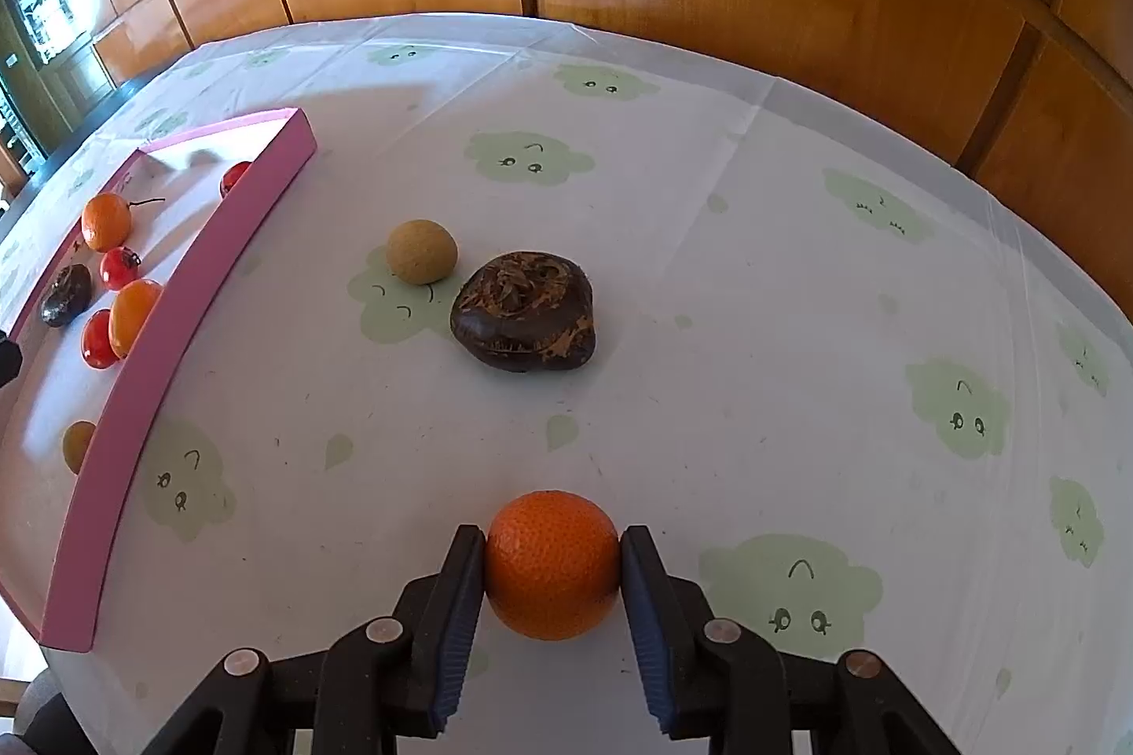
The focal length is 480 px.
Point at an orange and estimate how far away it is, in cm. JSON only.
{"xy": [551, 562], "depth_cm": 10.7}
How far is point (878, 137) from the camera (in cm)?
23.1
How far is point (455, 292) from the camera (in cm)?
18.5
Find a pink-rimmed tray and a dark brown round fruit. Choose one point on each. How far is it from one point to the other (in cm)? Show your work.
Pink-rimmed tray: at (206, 232), depth: about 16.9 cm
Dark brown round fruit: at (524, 310), depth: about 15.2 cm
Gap in the image plane: about 15.8 cm
Depth gap = 16.9 - 15.2 = 1.7 cm
Straight-line distance = sqrt(gap in the image plane^2 + depth gap^2) = sqrt(15.8^2 + 1.7^2) = 15.9 cm
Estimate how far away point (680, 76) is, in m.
0.253
